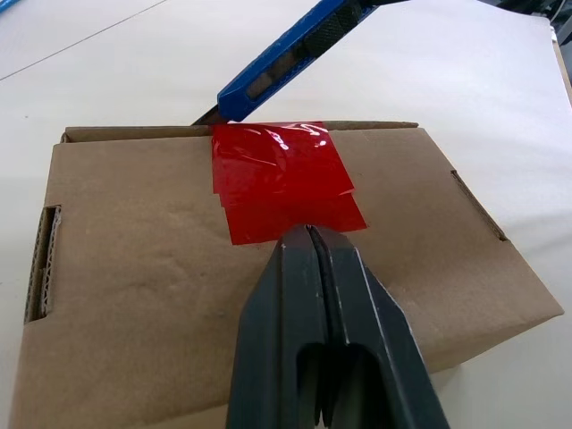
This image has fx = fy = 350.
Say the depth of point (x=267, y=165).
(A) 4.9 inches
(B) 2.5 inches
A
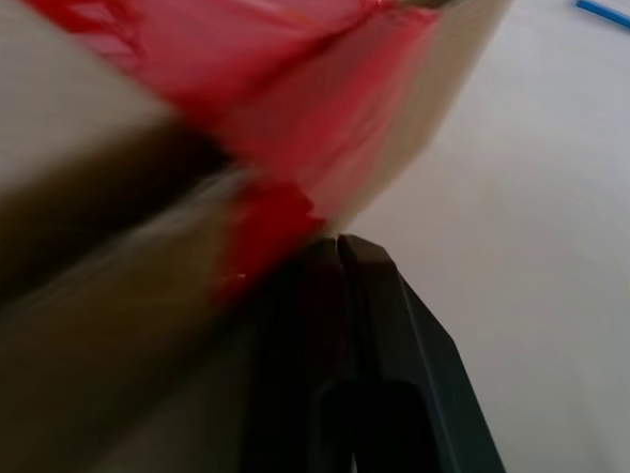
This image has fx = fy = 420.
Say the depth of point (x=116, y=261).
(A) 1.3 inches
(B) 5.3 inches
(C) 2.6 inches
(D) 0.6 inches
C
